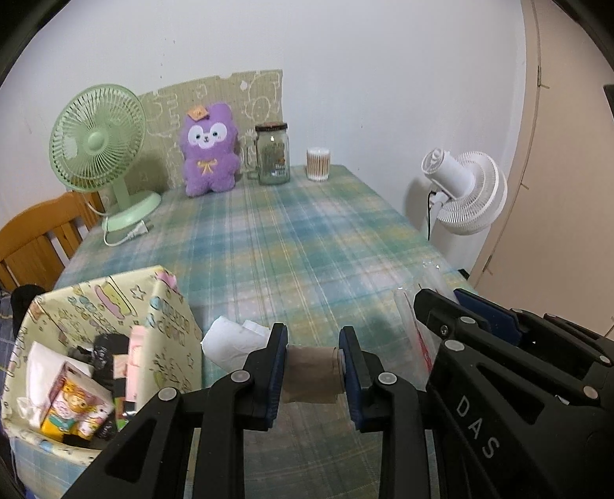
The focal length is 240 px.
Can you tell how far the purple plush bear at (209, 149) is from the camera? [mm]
471

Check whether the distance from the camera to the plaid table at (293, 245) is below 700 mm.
Yes.

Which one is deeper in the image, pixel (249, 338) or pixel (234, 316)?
pixel (234, 316)

